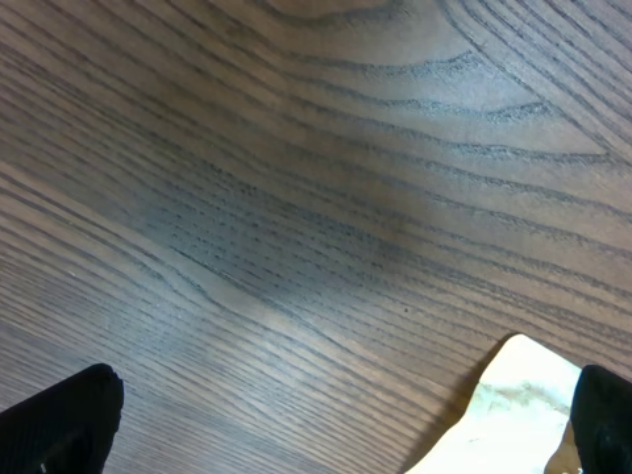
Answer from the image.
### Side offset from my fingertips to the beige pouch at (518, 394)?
8.0 centimeters right

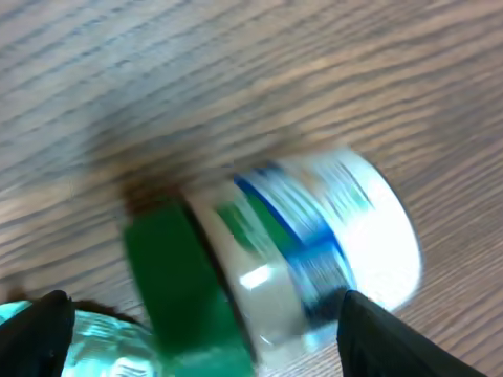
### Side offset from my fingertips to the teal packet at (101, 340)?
4.2 centimeters left

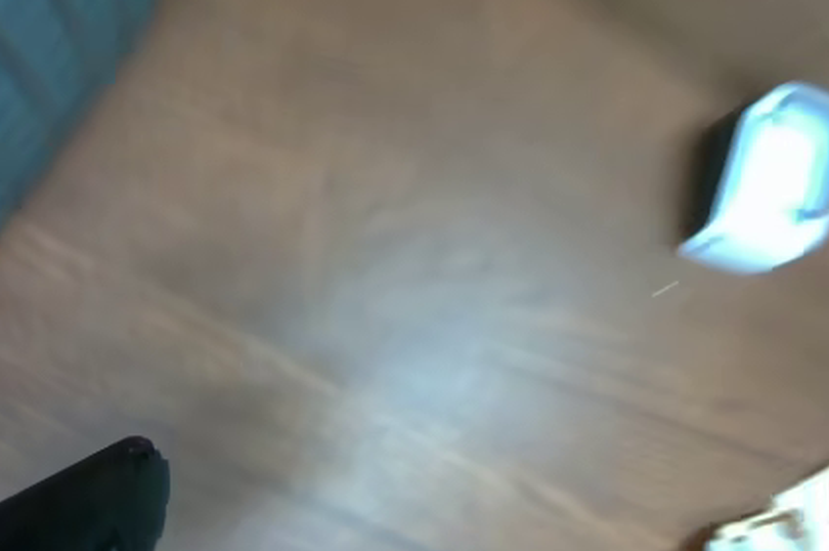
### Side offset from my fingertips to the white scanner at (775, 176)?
21.1 centimeters right

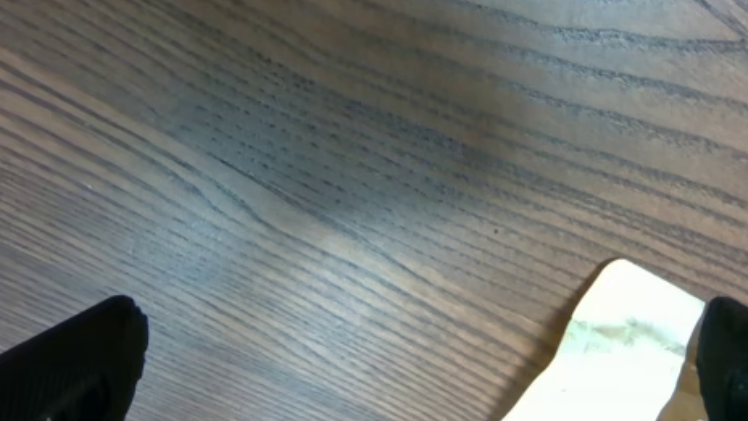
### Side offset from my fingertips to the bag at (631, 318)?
8.4 centimeters right

